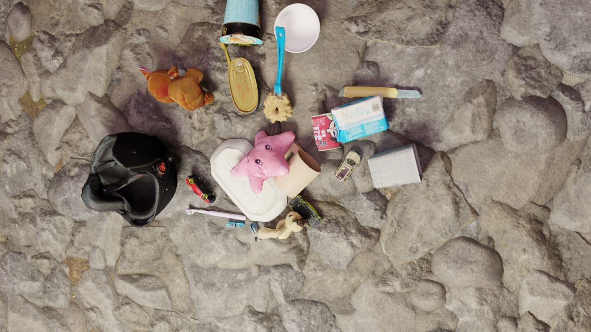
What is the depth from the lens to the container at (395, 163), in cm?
105.5
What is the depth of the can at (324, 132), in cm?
109.9
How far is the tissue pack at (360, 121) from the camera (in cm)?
105.5
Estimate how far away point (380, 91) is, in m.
1.060
